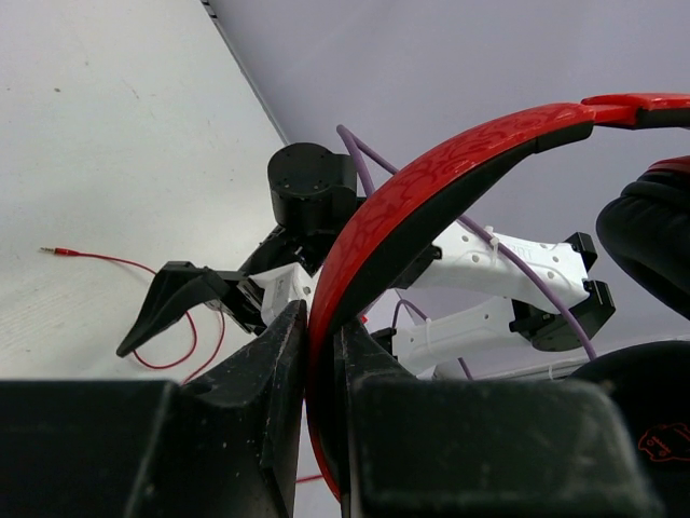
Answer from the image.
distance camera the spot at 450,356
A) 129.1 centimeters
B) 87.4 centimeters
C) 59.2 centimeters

C

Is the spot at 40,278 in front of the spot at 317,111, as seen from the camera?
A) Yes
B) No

A

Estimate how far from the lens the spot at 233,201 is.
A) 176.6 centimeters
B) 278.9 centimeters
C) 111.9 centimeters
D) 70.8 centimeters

D

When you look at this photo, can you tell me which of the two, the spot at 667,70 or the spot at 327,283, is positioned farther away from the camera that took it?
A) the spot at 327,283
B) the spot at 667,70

B

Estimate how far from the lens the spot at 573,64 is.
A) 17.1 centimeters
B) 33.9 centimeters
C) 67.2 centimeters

C

